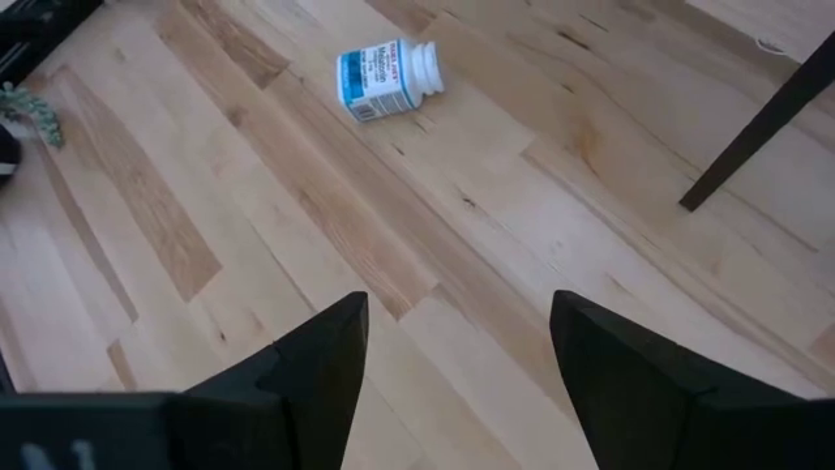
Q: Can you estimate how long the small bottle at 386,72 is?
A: 81 millimeters
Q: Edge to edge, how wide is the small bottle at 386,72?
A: 53 millimeters
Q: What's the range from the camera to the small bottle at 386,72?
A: 333 millimeters
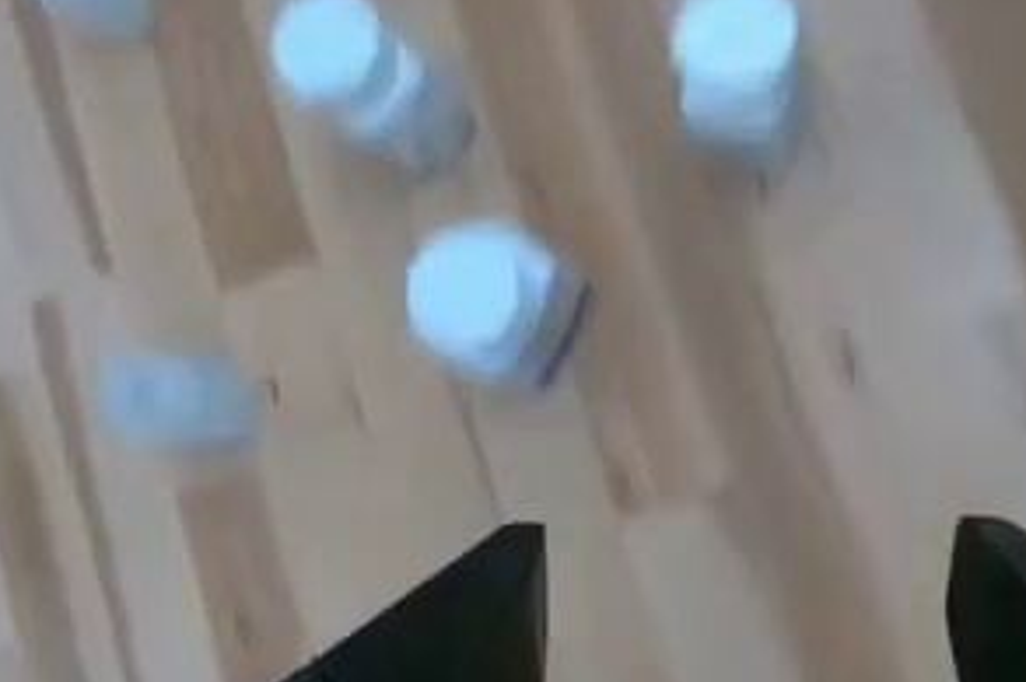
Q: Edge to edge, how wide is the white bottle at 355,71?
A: 37 millimeters
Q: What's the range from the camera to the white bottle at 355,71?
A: 384 millimeters
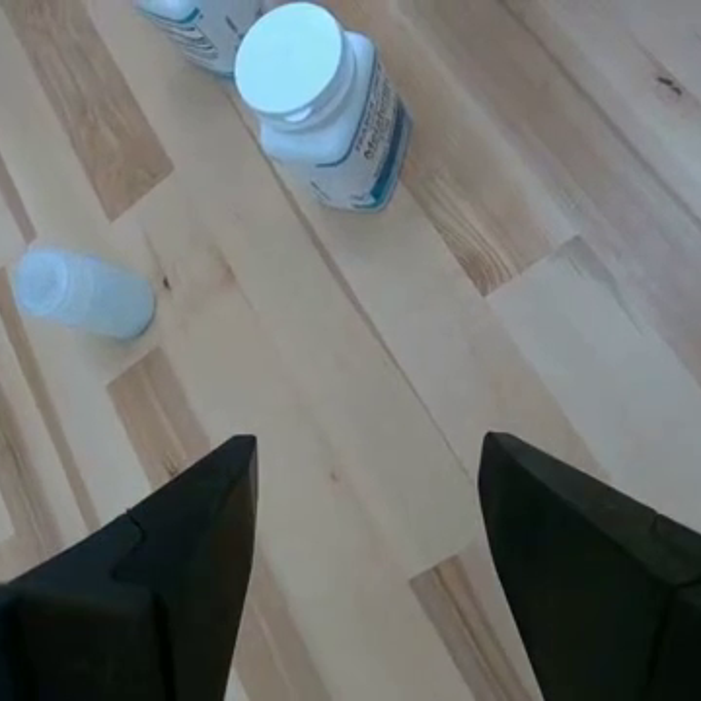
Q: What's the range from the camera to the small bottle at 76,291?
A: 271 millimeters
